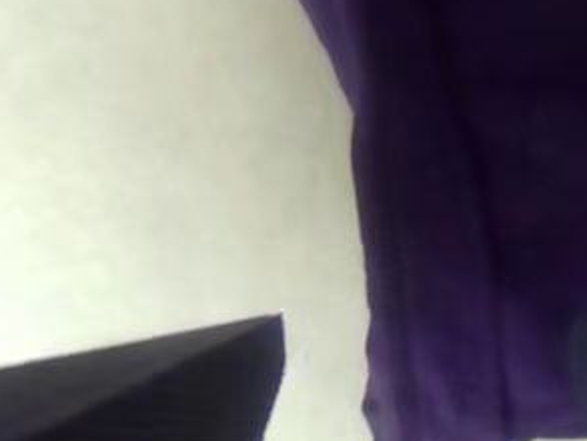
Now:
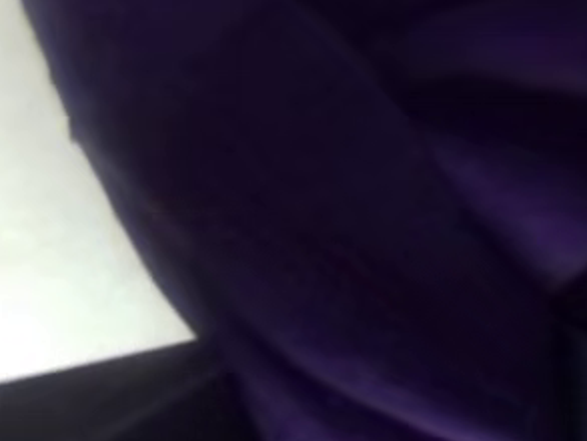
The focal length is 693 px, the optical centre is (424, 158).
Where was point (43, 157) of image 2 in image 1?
out of view
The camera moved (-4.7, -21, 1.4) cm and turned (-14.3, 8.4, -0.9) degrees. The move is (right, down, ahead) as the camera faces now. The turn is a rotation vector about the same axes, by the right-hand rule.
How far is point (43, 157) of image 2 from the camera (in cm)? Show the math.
Match in image 1: out of view, so can't triangulate
Estimated depth ≈ 9.6 cm
